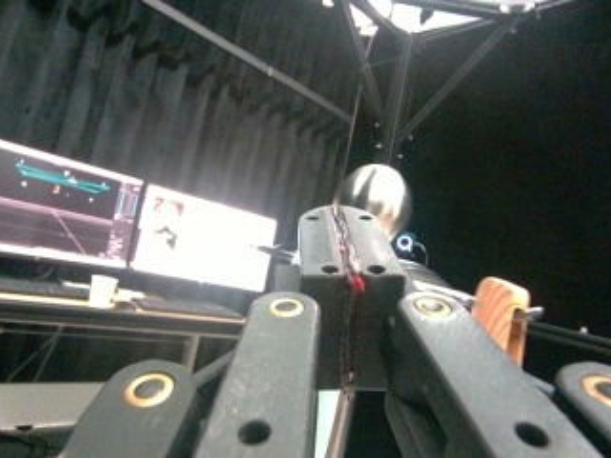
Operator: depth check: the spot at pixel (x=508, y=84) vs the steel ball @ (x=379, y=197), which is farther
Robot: the spot at pixel (x=508, y=84)
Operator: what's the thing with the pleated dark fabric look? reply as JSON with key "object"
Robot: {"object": "curtain"}
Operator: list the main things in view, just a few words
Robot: gripper, two monitors, desk, cup, shiny metal round object, wooden piece, curtain, metal frame
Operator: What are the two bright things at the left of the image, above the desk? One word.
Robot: monitors
